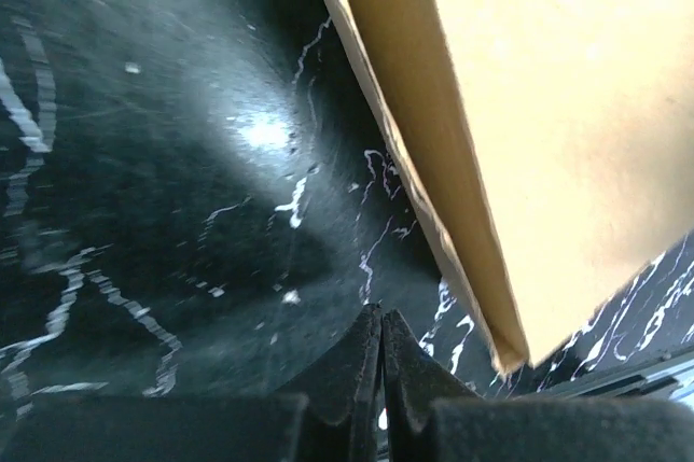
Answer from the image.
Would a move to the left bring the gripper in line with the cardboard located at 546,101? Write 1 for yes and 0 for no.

0

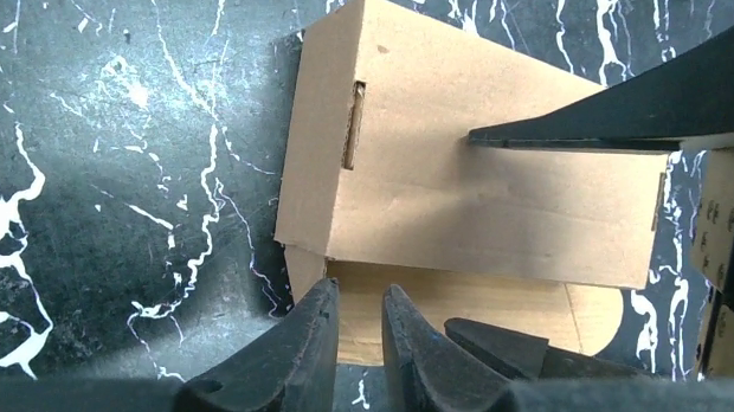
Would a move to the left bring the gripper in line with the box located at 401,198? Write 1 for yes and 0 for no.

0

